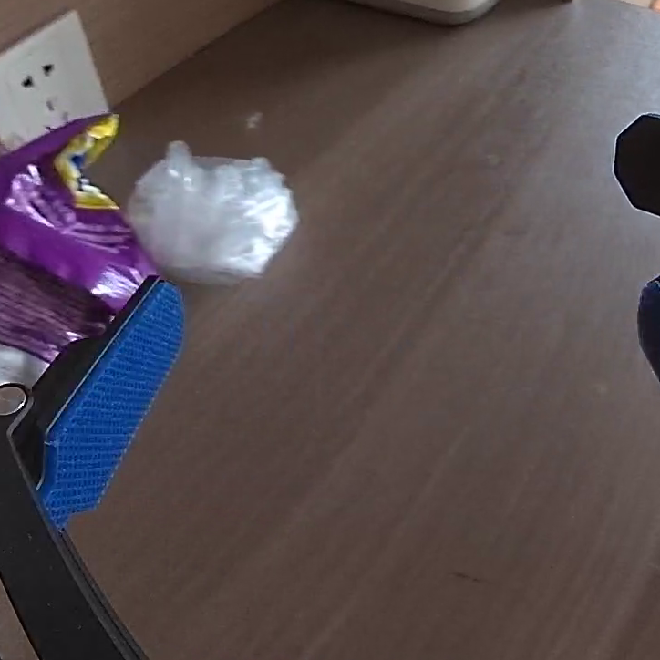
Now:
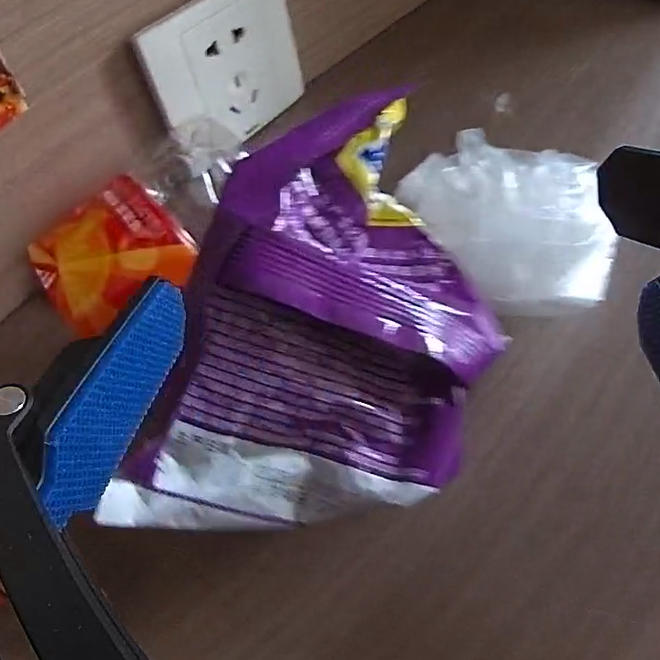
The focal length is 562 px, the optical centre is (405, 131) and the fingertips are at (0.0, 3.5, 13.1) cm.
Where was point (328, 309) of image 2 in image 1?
[31, 254]
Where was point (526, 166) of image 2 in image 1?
[206, 169]
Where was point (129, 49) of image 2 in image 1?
out of view
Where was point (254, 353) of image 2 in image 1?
out of view
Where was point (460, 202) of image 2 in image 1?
[153, 194]
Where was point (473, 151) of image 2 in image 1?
[173, 158]
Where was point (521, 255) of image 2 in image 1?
[189, 234]
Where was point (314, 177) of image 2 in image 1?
[39, 172]
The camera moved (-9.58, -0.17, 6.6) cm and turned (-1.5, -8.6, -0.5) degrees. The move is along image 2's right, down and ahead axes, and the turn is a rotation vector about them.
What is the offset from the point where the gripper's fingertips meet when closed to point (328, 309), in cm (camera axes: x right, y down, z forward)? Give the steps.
Same point in image 1: (31, 254)
Lens distortion: too large to triangulate
Estimated depth ≈ 12.7 cm
Right of the camera ≈ -1.8 cm
Down from the camera ≈ 4.2 cm
From the fingertips = (right, down, depth) - fingertips = (-1.8, 4.2, 12.7) - (0.0, 3.5, 13.1) = (-1.8, 0.7, -0.4) cm
Between the fingers? yes
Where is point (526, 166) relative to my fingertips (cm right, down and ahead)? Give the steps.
Same point in image 1: (206, 169)
Lens distortion: small
Without the rotation = (206, 169) rotated by (1.5, 8.6, 0.5) degrees = (297, 152)
Shift in x = 297 - 526 = -229 px
Pixels from centre = 297 - 405 = -108 px
Depth = (focal length * move right - pixels from centre * move ahead) / shift = (562 * (-9.58) - (-108) * 6.6) / (-229) = (-5383.96 - (-712.8)) / (-229) = -4671.16 / (-229) = 20.4 cm
Right of the camera = (x - centre x) * depth / focal length = (526 - 405) * 20.4 / 562 = 4.4 cm
Down from the camera = (y - centre y) * depth / focal length = (166 - 131) * 20.4 / 562 = 1.3 cm
From the fingertips = (right, down, depth) - fingertips = (4.4, 1.3, 20.4) - (0.0, 3.5, 13.1) = (4.4, -2.2, 7.3) cm
Between the fingers? no
